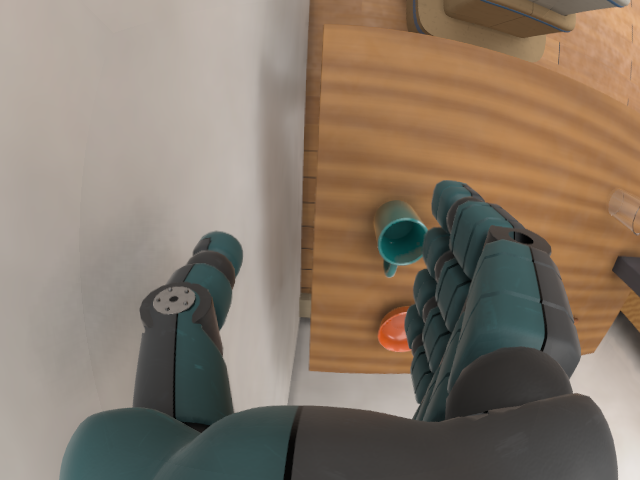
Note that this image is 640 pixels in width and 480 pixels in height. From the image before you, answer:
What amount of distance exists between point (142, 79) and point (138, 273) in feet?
0.373

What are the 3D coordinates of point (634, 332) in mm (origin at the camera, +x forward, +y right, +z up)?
(1278, 2240, -659)

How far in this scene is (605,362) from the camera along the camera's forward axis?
1121mm

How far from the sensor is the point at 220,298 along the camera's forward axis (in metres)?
0.132

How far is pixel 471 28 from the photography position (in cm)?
74.9

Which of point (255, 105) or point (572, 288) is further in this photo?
point (572, 288)

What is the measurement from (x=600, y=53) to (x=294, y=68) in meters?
1.483

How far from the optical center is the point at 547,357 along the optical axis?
4.3cm

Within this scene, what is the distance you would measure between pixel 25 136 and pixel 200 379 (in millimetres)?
107

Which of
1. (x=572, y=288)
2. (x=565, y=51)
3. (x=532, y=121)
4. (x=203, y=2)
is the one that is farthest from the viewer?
(x=565, y=51)

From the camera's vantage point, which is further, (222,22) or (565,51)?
(565,51)

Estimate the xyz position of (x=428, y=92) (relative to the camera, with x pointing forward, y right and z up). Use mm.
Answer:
(364, 147, 200)

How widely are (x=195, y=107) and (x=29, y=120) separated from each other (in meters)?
0.158

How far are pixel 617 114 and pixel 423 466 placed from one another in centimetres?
65.8

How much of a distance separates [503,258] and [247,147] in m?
0.362

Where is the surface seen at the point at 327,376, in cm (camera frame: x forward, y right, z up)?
(121.4, 3.2, -58.0)

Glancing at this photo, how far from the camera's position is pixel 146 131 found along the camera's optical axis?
15.3 cm

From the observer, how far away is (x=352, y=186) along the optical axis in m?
0.433

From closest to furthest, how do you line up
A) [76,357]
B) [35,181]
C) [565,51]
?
[35,181]
[76,357]
[565,51]

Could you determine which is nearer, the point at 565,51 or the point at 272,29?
the point at 272,29

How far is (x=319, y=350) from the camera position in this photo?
590 millimetres

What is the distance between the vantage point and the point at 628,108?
0.320m

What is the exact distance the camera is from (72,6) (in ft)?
0.229
